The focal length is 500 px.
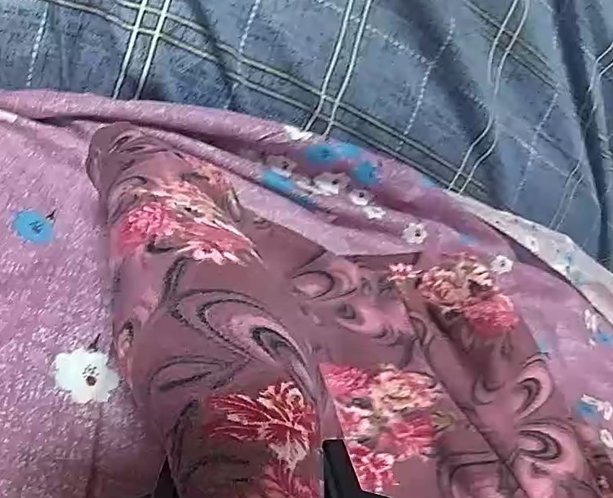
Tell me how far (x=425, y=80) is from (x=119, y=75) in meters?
0.209

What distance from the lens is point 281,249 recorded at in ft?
0.708

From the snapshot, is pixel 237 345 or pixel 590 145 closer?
pixel 237 345

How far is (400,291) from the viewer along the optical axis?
0.758 feet

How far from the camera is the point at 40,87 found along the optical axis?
24.3cm

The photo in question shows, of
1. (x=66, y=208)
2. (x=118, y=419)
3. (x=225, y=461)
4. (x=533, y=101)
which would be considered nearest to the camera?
(x=225, y=461)

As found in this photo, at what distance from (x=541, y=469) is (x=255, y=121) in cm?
22.7

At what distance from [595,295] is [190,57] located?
43.6 centimetres

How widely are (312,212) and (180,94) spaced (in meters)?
0.105

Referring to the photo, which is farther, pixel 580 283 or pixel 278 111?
pixel 580 283

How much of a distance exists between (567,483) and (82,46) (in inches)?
12.45

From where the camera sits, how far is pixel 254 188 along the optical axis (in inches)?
11.12

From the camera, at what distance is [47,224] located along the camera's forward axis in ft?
0.608

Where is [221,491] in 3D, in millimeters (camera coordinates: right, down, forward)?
(-15, 43, 80)

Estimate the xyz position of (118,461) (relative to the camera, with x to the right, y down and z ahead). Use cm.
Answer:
(-5.3, 5.9, 12.5)

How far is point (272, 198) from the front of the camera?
0.935 ft

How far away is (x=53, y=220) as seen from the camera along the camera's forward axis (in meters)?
0.189

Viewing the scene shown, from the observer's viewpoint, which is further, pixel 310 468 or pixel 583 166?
pixel 583 166

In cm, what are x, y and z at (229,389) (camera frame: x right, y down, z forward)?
(-1.5, 2.8, 9.6)

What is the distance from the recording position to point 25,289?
0.156 m

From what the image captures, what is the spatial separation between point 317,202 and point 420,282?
91mm

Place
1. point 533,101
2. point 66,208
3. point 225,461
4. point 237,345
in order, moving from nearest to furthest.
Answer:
point 225,461 → point 237,345 → point 66,208 → point 533,101

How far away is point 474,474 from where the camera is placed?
161 millimetres
